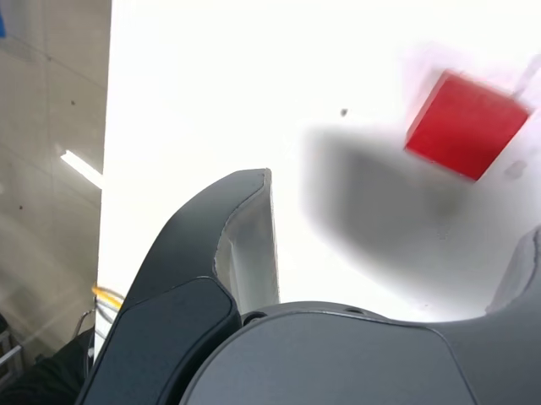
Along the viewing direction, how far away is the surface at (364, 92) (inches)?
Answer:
8.2 in.
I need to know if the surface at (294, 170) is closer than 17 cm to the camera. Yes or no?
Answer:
No.
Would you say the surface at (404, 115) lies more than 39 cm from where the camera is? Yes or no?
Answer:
No.
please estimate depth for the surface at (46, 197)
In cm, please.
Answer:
167.9 cm.
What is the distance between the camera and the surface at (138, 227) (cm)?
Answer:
36.1 cm.
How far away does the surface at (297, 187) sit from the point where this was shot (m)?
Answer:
0.259 m.
